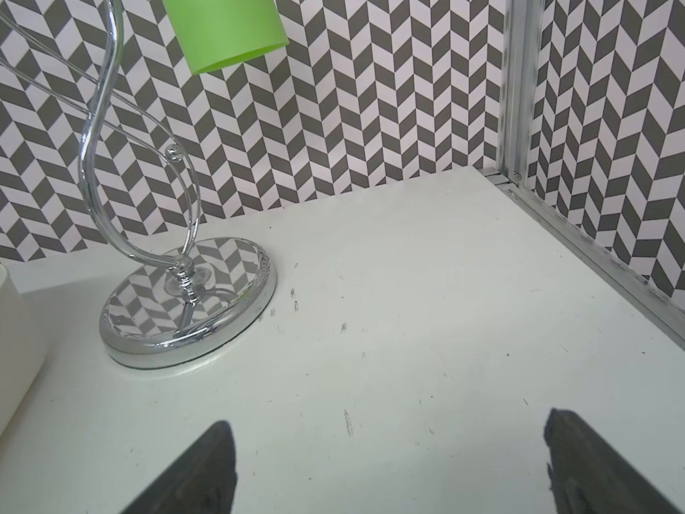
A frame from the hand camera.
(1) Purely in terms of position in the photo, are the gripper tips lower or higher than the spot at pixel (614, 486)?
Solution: The gripper tips are higher in the photo.
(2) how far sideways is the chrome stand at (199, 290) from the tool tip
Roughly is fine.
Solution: 0.14m to the left, roughly.
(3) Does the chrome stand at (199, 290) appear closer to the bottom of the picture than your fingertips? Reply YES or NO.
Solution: NO.
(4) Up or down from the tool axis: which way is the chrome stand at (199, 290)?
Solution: Go down.
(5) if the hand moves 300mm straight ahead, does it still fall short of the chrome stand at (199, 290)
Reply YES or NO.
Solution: NO.
